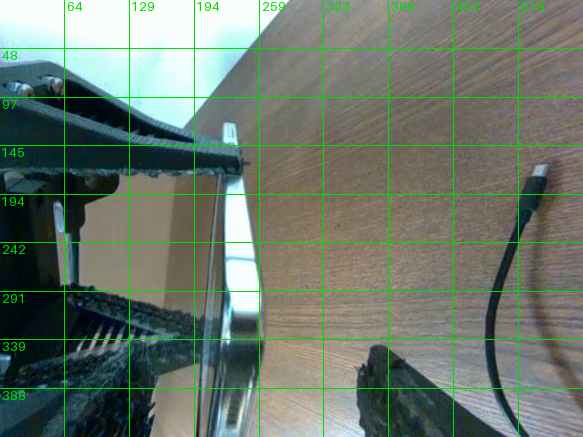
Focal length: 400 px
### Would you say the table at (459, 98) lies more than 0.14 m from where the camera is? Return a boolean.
true

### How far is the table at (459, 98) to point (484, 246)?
about 0.103 m

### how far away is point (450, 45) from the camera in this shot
about 0.287 m

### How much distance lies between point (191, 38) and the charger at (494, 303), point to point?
about 0.563 m

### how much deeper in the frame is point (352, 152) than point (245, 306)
about 0.302 m

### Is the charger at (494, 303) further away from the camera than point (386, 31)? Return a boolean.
false

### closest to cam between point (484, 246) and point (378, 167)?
point (484, 246)

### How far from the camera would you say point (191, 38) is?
about 0.596 m

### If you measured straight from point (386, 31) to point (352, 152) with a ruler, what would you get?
about 0.107 m

